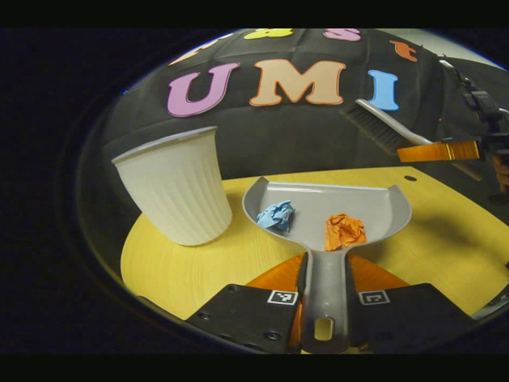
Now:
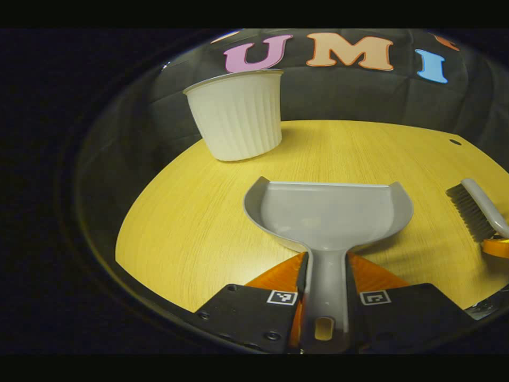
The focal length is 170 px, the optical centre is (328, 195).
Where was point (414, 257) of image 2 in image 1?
hidden
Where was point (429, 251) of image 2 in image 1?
hidden
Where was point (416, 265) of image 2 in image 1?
hidden
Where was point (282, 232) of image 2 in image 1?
hidden
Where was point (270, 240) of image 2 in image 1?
hidden
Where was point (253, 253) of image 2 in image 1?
hidden
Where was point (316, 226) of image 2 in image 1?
hidden
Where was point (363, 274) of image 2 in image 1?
on the gripper
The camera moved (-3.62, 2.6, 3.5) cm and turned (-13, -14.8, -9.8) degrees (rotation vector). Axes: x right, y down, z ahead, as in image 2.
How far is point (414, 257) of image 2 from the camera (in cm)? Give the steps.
Same point in image 1: hidden, so can't triangulate
Depth by eye ≈ 16.6 cm
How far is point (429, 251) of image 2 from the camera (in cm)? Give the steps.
Same point in image 1: hidden, so can't triangulate
Depth by eye ≈ 17.0 cm
